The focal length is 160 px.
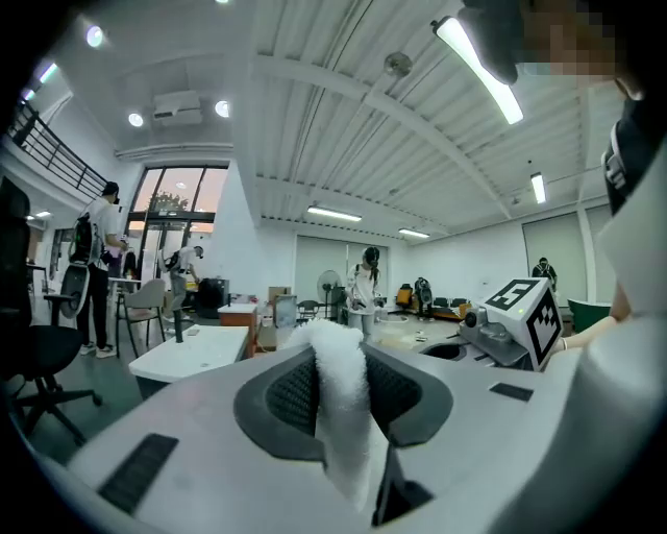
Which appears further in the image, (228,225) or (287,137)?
(228,225)

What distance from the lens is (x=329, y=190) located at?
9.596ft

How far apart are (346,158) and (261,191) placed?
5.662ft

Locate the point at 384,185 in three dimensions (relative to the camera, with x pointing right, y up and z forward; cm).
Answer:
(86.0, 153.3, 269.5)

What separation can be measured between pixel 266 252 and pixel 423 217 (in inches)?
177.17

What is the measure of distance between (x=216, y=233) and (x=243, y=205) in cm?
107.8

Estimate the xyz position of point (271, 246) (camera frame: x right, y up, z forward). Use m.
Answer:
(-1.884, 0.574, 4.242)

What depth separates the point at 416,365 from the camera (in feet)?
0.222

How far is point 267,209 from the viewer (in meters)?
3.638

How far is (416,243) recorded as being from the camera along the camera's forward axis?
5825 mm

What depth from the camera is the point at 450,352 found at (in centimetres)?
14.8

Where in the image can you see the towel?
[341,402]

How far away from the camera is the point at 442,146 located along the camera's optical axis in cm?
144.8

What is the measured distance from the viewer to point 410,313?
17.174 ft

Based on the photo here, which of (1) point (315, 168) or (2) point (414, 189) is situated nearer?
(1) point (315, 168)

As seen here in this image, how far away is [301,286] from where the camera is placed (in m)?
4.500

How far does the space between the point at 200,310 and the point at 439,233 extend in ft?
22.670

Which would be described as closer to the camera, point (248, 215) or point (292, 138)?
point (292, 138)
